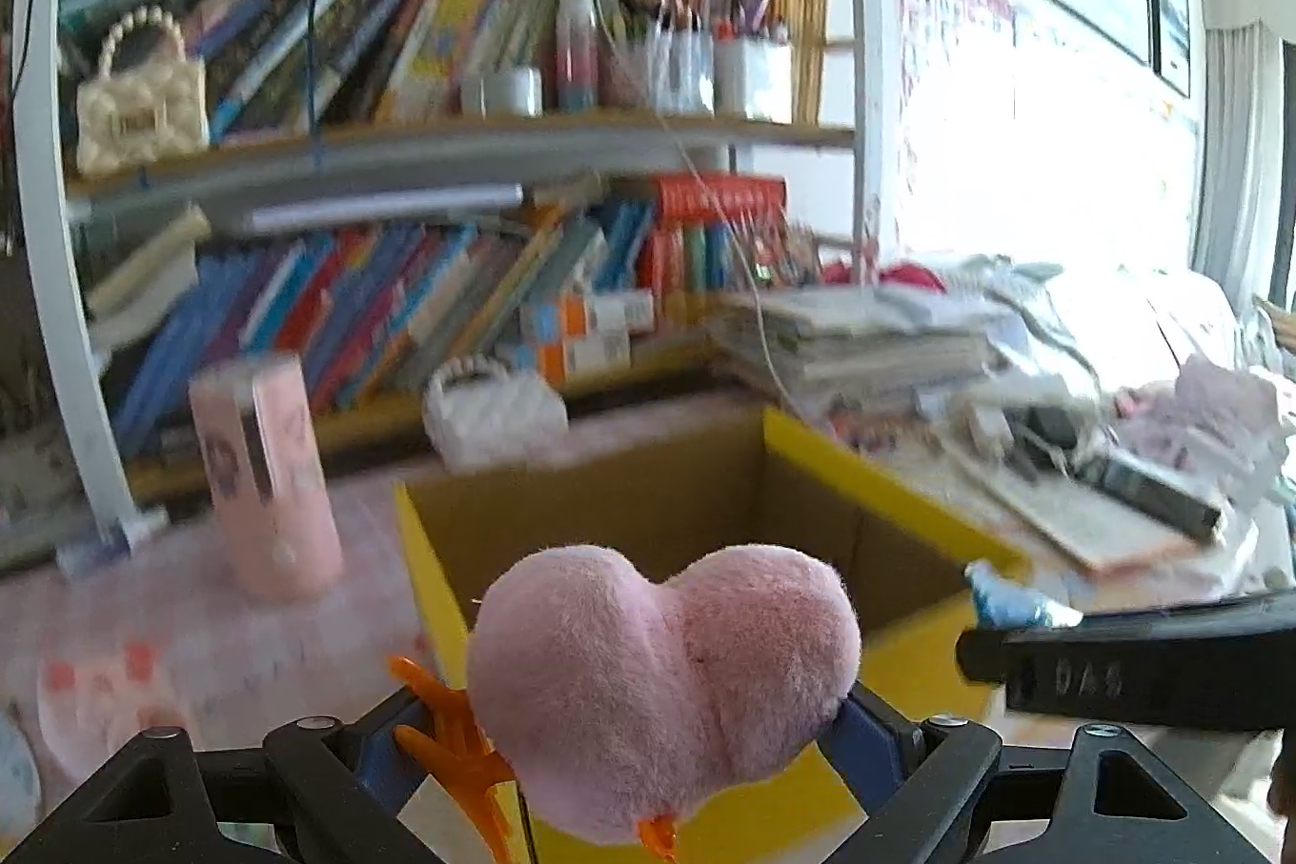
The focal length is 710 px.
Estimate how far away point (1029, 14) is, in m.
1.302
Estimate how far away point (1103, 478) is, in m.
0.590
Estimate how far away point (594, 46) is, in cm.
65.3
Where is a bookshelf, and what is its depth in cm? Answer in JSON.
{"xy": [406, 257], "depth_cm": 68.5}
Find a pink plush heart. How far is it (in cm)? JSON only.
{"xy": [663, 695], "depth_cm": 10.7}
